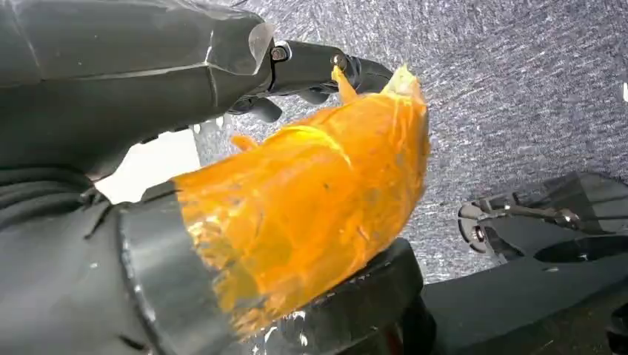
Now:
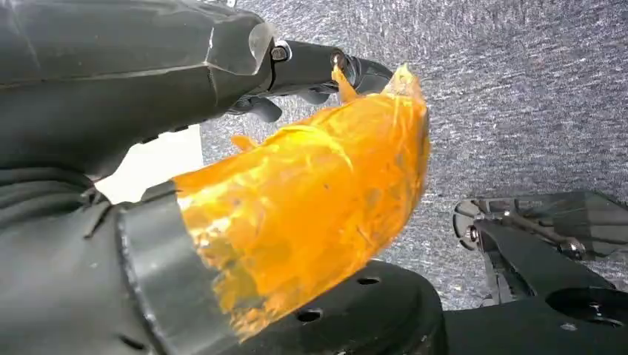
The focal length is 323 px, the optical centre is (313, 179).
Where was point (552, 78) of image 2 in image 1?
[519, 74]
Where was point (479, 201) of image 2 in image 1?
[479, 202]
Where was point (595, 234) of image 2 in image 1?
[599, 213]
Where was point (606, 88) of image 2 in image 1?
[570, 74]
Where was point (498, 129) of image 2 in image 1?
[482, 130]
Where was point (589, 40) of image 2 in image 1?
[543, 35]
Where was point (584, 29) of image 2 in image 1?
[537, 27]
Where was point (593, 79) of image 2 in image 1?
[556, 68]
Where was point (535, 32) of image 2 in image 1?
[494, 37]
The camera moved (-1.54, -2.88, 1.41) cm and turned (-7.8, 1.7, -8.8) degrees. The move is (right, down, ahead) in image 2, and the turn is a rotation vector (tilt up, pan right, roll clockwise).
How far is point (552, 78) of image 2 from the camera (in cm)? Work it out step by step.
In image 1: (519, 74)
Lens distortion: small
Without the rotation = (519, 74) rotated by (7.8, -1.7, 8.8) degrees = (533, 60)
Shift in x = 533 - 552 = -19 px
Pixels from centre = 533 - 313 = 220 px
Depth = (focal length · move right - pixels from centre · move ahead) / shift = (323 · (-1.54) - 220 · 1.41) / (-19) = (-497.42 - 310.2) / (-19) = -807.62 / (-19) = 42.5 cm
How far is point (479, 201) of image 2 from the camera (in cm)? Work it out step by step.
In image 1: (479, 202)
Lens distortion: small
Without the rotation = (479, 202) rotated by (7.8, -1.7, 8.8) degrees = (464, 182)
Shift in y = 182 - 201 = -19 px
Pixels from centre = 182 - 179 = 3 px
Depth = (focal length · move down - pixels from centre · move ahead) / shift = (323 · (-2.88) - 3 · 1.41) / (-19) = (-930.24 - 4.23) / (-19) = -934.47 / (-19) = 49.2 cm
